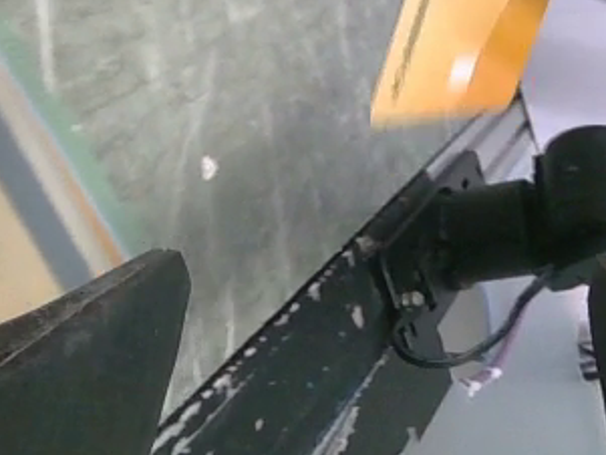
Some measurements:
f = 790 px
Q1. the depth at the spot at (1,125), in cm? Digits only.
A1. 25.0

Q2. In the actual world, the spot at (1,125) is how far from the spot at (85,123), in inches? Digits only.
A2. 1.6

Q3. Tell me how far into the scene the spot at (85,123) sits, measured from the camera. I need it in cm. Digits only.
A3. 28.7

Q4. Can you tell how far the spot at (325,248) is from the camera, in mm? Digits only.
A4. 407

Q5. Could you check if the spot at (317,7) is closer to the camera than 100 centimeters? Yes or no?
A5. Yes.

